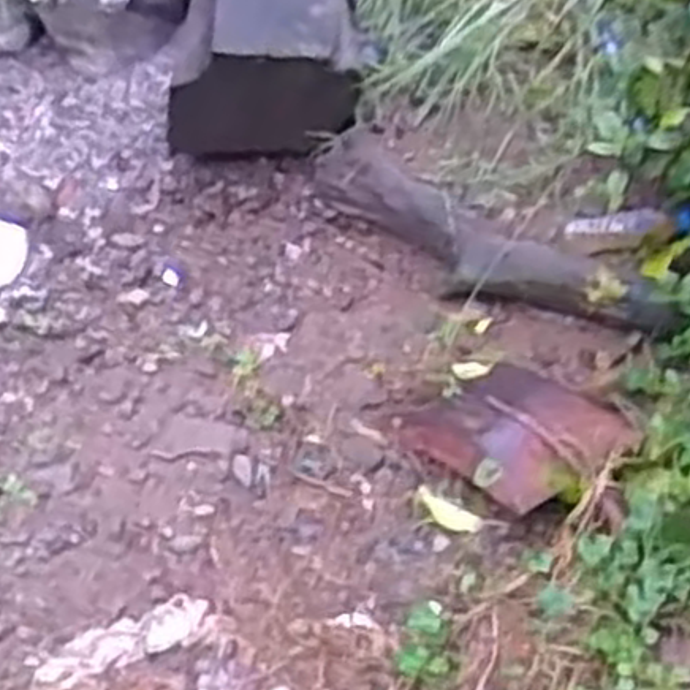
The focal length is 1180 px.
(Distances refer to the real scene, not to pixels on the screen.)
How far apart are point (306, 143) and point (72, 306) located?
0.447 meters

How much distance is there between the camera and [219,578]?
1.432 metres

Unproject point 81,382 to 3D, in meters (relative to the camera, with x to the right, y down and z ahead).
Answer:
(-0.371, 0.052, 1.667)

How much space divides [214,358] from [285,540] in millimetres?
337

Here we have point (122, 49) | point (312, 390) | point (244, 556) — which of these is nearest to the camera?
point (244, 556)

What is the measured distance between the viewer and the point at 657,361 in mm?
1582

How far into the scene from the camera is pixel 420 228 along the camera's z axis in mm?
1790

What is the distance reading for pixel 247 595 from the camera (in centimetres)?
141.0

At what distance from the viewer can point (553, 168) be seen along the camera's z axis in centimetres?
178.0

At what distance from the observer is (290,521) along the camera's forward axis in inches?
57.85

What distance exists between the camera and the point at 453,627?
133.2cm

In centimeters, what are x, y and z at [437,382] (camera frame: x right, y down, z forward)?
(12.7, 5.1, 161.3)

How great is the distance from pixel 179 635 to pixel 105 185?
899mm

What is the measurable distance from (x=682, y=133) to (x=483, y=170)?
0.394 m

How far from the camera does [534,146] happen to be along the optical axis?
1.863 meters

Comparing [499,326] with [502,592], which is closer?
[502,592]

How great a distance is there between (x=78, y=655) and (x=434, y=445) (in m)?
0.501

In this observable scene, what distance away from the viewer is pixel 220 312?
1768mm

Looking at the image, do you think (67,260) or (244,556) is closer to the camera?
(244,556)

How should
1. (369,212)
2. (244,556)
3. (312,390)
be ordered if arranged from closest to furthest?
(244,556)
(312,390)
(369,212)

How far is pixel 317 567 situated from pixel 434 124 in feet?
2.753

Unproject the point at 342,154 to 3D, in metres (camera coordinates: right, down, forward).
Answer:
(-0.004, -0.301, 1.861)
